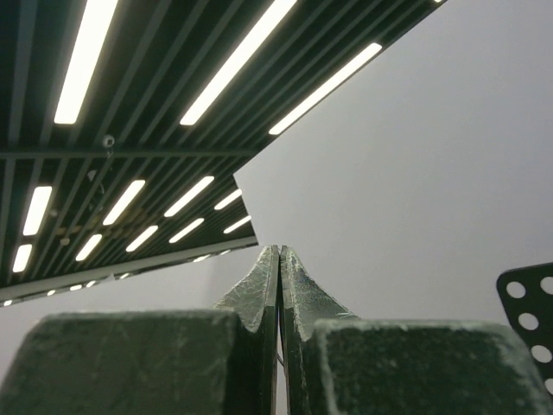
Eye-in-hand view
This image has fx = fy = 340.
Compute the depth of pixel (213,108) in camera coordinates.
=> I'd estimate 2482 millimetres.
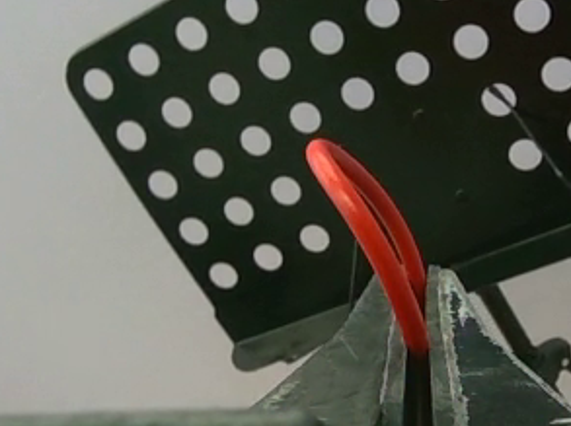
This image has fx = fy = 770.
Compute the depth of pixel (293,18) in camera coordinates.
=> I'd estimate 511 millimetres.
